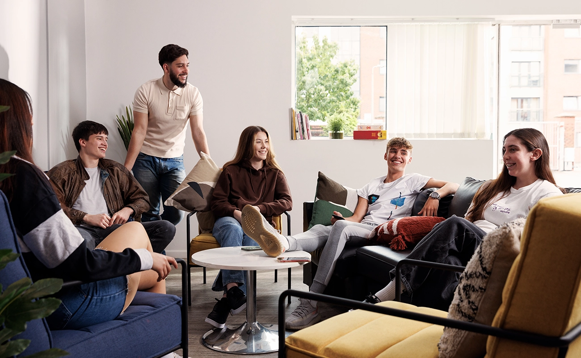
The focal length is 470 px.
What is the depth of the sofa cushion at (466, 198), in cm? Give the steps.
Endpoints: (472, 178), (449, 216)
Real span ≈ 30.1 cm
Span in pixels = √((472 − 449)² + (216 − 178)²) = 44 px
Depth = focal length × real span ÷ span in pixels = 470 × 30.1 ÷ 44 = 321.5 cm
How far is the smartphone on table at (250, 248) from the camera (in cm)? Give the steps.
Endpoints: (241, 249), (261, 248)
Real span ≈ 11.4 cm
Span in pixels = √((261 − 241)² + (249 − 248)²) = 20 px
Depth = focal length × real span ÷ span in pixels = 470 × 11.4 ÷ 20 = 267.9 cm
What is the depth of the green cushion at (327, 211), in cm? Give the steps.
Endpoints: (312, 213), (353, 213)
Real span ≈ 29.4 cm
Span in pixels = 353 − 312 = 41 px
Depth = focal length × real span ÷ span in pixels = 470 × 29.4 ÷ 41 = 337.0 cm
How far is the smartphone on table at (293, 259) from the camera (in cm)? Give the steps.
Endpoints: (277, 259), (310, 259)
Real span ≈ 16.6 cm
Span in pixels = 310 − 277 = 33 px
Depth = focal length × real span ÷ span in pixels = 470 × 16.6 ÷ 33 = 236.4 cm
